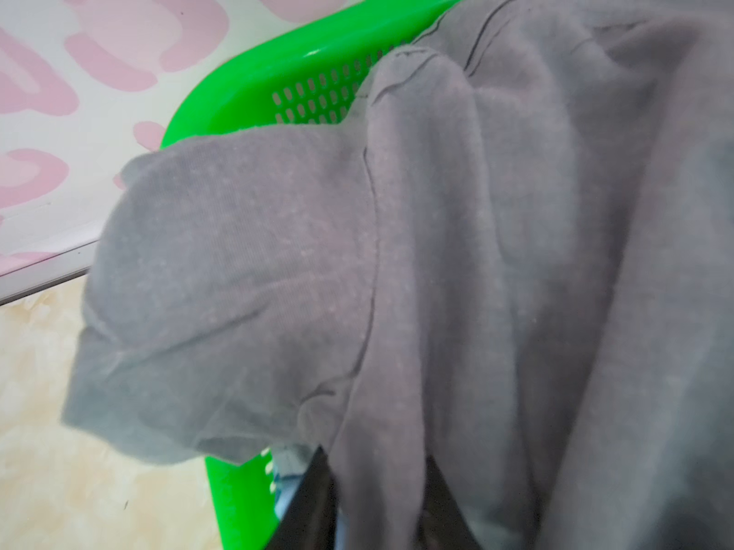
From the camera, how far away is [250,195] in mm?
86

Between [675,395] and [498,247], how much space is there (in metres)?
0.050

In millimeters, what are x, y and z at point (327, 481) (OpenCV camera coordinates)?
(-9, 46, 73)

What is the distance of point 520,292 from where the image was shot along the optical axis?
3.57 inches

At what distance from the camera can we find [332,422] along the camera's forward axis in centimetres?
7.6

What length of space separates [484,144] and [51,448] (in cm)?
34.1

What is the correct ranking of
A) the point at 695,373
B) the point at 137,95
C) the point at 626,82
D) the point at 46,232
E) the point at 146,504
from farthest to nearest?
1. the point at 46,232
2. the point at 146,504
3. the point at 137,95
4. the point at 626,82
5. the point at 695,373

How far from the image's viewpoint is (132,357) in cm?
7.9

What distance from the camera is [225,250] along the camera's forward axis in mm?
82

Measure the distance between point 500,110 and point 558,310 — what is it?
0.061m

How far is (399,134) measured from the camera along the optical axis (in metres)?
0.098

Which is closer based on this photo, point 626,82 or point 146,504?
point 626,82

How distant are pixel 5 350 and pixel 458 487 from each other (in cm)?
35.6

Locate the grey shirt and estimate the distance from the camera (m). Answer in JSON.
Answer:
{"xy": [241, 266], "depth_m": 0.081}

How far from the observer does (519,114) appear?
9.6cm

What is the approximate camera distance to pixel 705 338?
2.56 inches

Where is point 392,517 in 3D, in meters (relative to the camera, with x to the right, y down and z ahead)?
(0.006, 0.050, 0.067)

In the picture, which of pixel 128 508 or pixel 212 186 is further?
pixel 128 508
